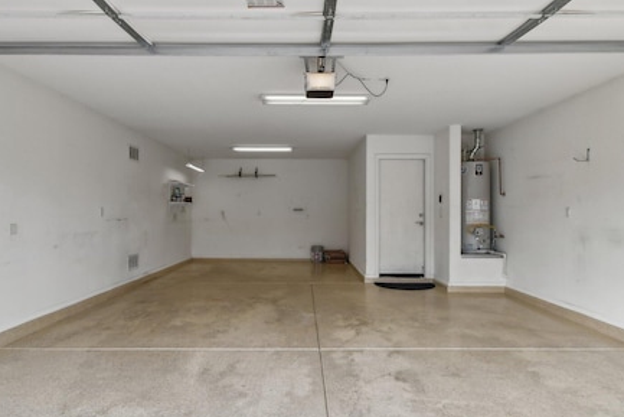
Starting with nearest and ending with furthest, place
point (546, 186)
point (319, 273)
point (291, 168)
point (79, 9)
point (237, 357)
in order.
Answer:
point (79, 9) < point (237, 357) < point (546, 186) < point (319, 273) < point (291, 168)

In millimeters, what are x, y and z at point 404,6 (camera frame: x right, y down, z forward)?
(586, -1275, 2440)

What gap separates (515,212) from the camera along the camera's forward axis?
18.4 ft

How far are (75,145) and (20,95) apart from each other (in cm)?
92

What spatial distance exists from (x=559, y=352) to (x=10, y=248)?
510 cm

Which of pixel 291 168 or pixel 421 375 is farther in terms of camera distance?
pixel 291 168

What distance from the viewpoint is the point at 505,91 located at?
415cm

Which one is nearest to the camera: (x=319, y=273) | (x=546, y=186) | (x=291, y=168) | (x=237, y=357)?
(x=237, y=357)

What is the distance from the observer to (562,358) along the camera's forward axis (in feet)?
10.4

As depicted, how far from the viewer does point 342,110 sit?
5.04 m

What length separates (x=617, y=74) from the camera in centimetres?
363

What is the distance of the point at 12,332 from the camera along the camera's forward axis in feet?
11.9

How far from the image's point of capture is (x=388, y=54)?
9.95 feet

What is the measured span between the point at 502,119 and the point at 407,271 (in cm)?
294

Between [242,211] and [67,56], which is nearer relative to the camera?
[67,56]

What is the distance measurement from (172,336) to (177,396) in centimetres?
133

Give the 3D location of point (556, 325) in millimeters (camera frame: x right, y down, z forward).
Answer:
(2695, 1284, 4141)

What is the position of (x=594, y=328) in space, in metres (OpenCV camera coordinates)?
(2.96, 1.25, 3.94)

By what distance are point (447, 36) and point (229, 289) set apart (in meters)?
4.82

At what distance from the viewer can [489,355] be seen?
326cm

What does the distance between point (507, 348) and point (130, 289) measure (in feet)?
17.4

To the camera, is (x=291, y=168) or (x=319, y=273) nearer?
(x=319, y=273)

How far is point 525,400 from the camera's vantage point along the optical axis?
8.05 ft
